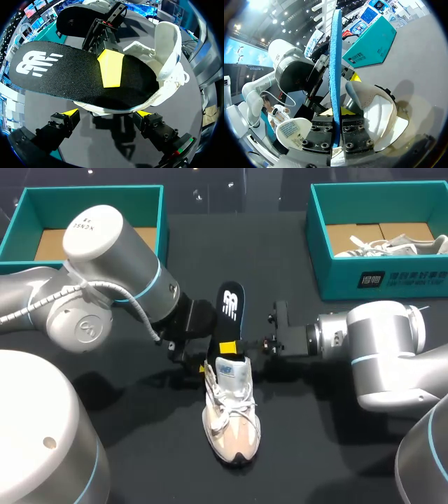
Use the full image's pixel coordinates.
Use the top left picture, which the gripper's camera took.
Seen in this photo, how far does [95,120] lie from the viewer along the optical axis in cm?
16.6

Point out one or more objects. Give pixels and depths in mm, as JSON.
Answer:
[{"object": "insole", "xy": [70, 75], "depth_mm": 60}]

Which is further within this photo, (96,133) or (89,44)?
(96,133)

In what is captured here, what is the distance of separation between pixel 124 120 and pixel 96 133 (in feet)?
0.257

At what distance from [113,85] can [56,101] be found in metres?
0.223

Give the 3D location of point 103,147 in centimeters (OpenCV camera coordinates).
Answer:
(-1.5, 16.1, 13.6)

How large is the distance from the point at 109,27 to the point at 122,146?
0.802ft

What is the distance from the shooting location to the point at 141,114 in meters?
0.086

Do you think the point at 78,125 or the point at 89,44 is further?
the point at 78,125

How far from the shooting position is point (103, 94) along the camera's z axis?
7.5cm

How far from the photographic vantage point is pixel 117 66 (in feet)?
0.250

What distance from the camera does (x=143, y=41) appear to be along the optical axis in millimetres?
244

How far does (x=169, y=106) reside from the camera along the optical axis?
150 mm

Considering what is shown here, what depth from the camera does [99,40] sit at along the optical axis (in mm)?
92

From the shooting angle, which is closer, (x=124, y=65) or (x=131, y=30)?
(x=124, y=65)

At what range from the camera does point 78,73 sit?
6.5cm

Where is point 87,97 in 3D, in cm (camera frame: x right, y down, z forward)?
(-2.0, 1.3, 6.5)

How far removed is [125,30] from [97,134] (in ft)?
1.386
